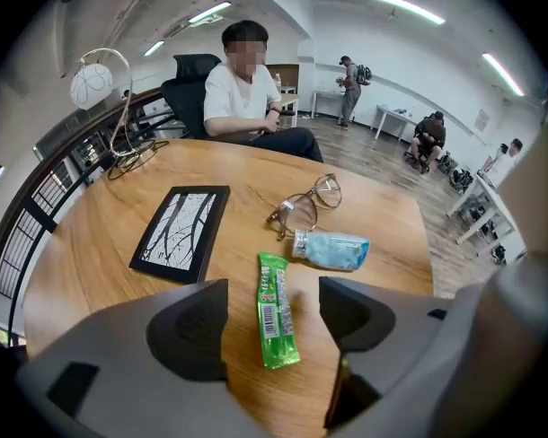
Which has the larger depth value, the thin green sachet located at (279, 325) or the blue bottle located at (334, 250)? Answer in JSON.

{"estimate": "blue bottle"}

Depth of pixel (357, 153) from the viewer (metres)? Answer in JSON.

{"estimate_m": 1.913}

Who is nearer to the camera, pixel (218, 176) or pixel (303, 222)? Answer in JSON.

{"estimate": "pixel (303, 222)"}

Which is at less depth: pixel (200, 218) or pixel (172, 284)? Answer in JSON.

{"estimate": "pixel (172, 284)"}

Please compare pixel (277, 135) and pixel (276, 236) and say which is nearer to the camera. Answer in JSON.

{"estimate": "pixel (276, 236)"}

